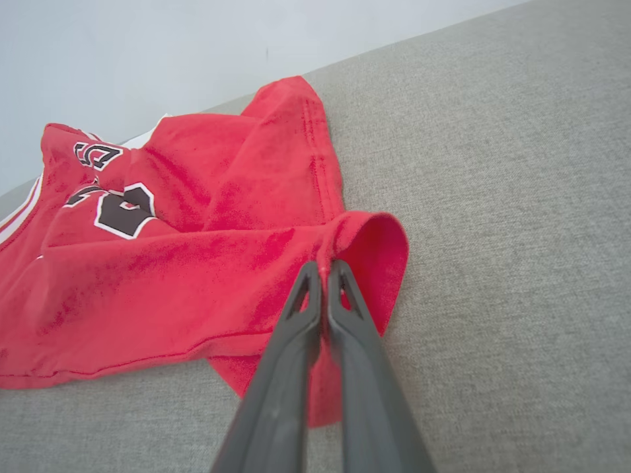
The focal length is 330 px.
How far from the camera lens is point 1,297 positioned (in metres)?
0.249

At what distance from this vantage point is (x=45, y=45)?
58.7 cm

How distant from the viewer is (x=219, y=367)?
0.142 meters

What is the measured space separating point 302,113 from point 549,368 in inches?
7.95

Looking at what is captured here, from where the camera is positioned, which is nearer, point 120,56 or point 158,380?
point 158,380

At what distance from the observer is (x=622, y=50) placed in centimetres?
19.5

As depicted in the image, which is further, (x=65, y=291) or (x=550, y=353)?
(x=65, y=291)

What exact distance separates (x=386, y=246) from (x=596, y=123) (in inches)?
5.24

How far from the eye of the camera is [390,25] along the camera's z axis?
1.691ft

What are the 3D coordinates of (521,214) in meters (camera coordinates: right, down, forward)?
(0.093, -0.010, 0.140)

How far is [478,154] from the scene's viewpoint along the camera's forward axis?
0.568 ft

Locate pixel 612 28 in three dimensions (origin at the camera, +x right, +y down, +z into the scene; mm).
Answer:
(213, -150, 219)

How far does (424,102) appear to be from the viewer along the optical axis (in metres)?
0.226

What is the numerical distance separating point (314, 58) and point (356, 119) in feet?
1.254

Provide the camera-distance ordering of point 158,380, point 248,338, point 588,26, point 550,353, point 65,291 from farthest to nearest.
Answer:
point 588,26 > point 65,291 > point 158,380 > point 248,338 > point 550,353

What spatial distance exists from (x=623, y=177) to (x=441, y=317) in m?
0.105

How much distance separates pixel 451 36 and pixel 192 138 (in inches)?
9.91

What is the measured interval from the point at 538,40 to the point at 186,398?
33.1 cm

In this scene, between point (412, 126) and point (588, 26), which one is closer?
point (412, 126)

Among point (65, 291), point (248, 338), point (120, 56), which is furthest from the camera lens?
point (120, 56)

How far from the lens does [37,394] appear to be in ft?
0.599

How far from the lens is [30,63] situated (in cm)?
60.9

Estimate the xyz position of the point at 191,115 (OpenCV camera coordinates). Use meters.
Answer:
(-0.089, -0.087, 0.246)
